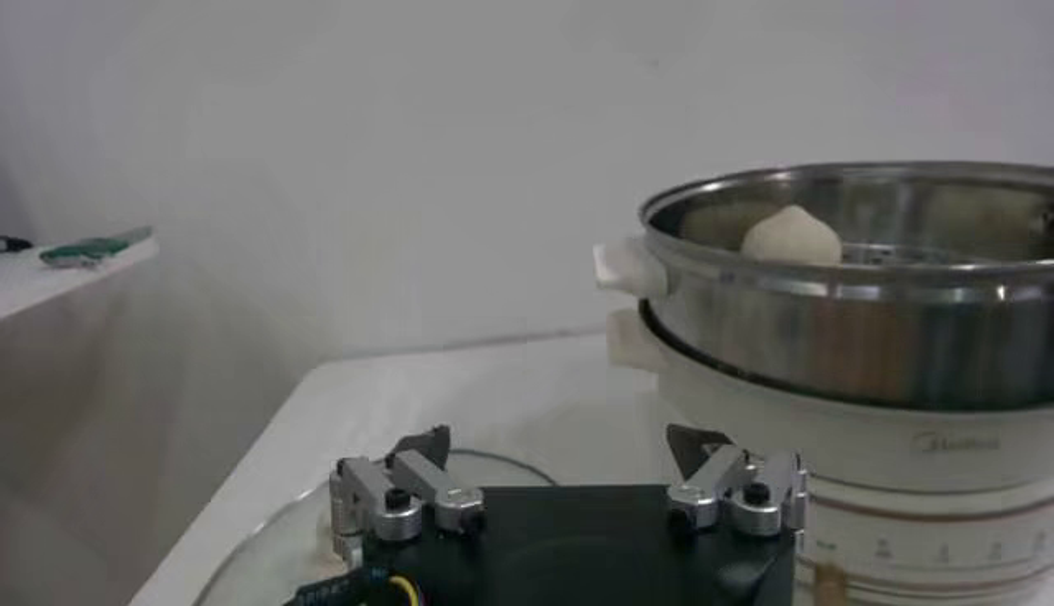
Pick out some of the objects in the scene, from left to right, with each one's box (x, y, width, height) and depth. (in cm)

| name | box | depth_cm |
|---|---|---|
| green object | [40, 227, 113, 41] | 49.5 |
| white electric cooker | [595, 163, 459, 443] | 25.3 |
| white steamed bun | [741, 206, 101, 59] | 42.3 |

